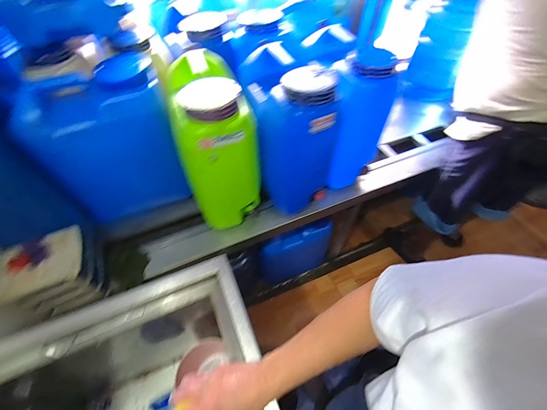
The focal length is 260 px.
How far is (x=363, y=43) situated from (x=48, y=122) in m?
1.390

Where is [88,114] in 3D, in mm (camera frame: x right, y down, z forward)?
(-424, -207, 605)

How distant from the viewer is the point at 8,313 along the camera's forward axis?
1.984ft

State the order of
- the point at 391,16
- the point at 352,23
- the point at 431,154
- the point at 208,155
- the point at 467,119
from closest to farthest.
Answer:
the point at 208,155 < the point at 467,119 < the point at 431,154 < the point at 352,23 < the point at 391,16

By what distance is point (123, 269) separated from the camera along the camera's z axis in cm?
75.4

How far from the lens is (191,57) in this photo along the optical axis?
634 millimetres

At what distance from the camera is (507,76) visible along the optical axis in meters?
0.763

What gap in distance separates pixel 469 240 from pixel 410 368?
1.854m

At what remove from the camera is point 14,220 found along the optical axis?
0.622 m

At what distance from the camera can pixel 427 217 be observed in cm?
116.6

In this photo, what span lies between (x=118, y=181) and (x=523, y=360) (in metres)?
0.851

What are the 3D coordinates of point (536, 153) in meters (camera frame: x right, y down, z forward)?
(0.784, -0.153, 0.787)

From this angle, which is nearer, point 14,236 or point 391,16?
point 14,236

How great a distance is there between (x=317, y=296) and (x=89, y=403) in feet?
3.324

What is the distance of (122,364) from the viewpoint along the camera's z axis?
2.549 feet

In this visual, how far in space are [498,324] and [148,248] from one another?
33.39 inches

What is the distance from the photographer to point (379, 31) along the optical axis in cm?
135.3

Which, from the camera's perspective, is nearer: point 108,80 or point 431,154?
point 108,80

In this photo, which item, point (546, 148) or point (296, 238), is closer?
point (546, 148)

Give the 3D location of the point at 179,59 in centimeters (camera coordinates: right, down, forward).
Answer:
(-22.9, -35.4, 64.6)

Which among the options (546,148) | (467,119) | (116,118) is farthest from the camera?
(467,119)

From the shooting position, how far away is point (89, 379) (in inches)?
29.08

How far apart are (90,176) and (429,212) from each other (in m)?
1.251
